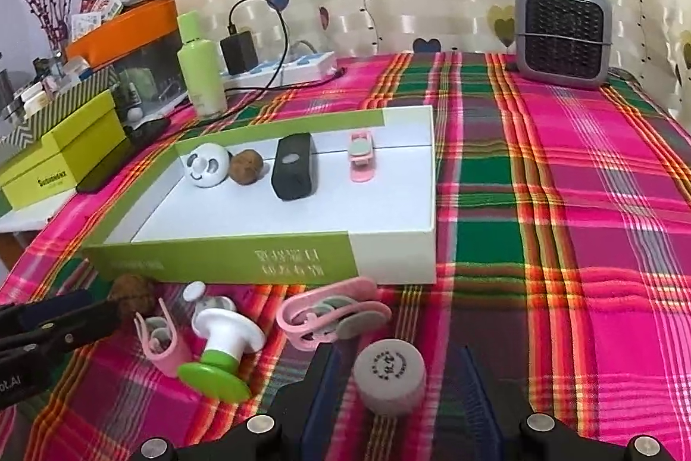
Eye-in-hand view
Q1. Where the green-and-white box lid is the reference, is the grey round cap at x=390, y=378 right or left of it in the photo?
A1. Right

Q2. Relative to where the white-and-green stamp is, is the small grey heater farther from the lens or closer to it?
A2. Farther

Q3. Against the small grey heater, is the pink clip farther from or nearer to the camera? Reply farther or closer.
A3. Closer

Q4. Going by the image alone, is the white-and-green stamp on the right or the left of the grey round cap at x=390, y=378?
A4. Left

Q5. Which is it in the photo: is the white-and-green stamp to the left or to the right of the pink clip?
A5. Left

